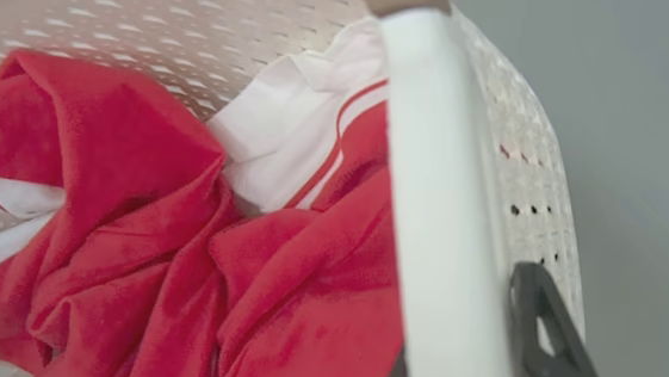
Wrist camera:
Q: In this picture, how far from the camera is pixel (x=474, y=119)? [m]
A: The estimated depth of pixel (x=474, y=119) from the camera is 0.072m.
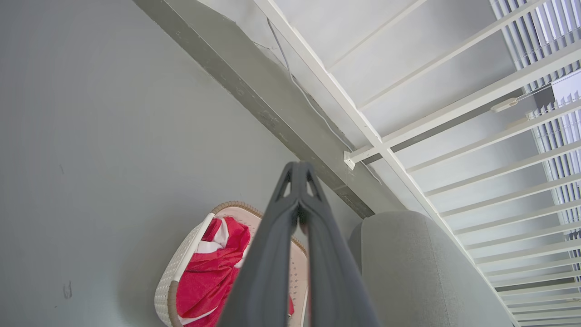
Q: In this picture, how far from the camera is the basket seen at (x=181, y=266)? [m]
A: The estimated depth of the basket seen at (x=181, y=266) from the camera is 0.301m.
